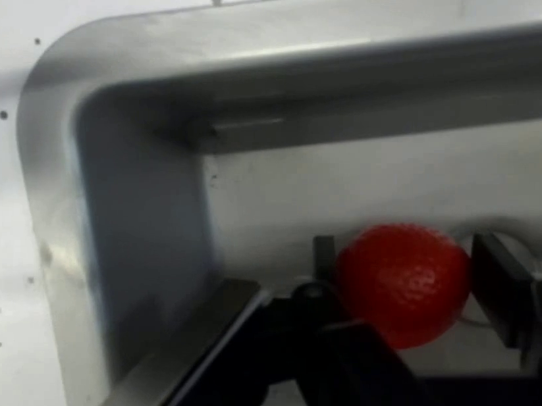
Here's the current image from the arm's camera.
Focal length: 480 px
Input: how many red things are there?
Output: there's just one red thing.
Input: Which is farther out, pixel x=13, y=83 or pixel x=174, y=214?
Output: Seen from the camera, of pixel x=13, y=83 and pixel x=174, y=214 the further one is pixel x=174, y=214.
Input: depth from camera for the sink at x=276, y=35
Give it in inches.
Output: From where the picture was taken, the sink at x=276, y=35 is about 4.5 in away.
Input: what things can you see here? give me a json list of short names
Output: ["metal sink", "red round object", "black gripper", "white speckled surface"]
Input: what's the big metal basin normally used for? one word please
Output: washing
